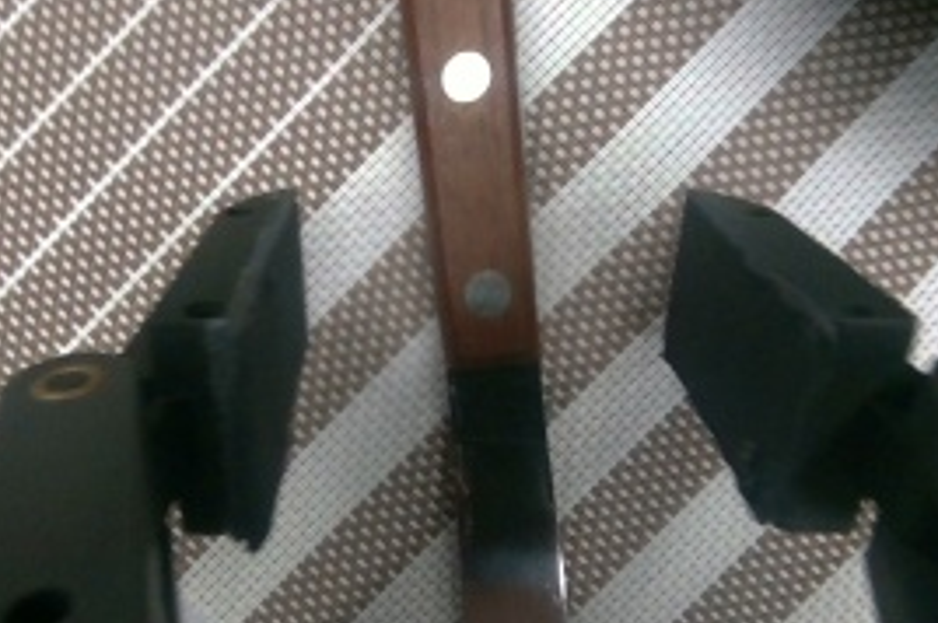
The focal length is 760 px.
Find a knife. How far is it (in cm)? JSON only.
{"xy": [481, 232], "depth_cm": 9.3}
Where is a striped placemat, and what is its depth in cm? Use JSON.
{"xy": [15, 78], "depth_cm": 10.7}
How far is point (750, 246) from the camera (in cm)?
8.0
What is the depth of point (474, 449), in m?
0.10
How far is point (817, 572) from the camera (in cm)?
10.9
